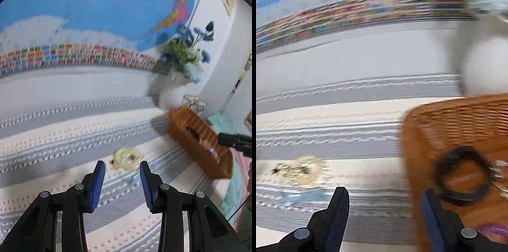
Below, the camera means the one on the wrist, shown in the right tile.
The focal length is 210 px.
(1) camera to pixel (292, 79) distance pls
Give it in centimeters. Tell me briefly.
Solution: Somewhere near 44.4cm.
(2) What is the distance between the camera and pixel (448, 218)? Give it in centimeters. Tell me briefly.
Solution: Roughly 8.6cm.
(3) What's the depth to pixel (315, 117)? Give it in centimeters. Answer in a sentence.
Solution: The depth is 38.9cm.
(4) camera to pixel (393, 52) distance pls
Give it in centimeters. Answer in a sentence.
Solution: It's roughly 38.6cm from the lens.
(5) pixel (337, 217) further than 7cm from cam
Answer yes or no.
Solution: yes
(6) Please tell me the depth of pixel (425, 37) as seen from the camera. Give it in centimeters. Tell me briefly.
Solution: Somewhere near 35.6cm.
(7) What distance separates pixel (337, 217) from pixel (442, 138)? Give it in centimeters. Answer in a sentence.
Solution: The distance is about 21.5cm.
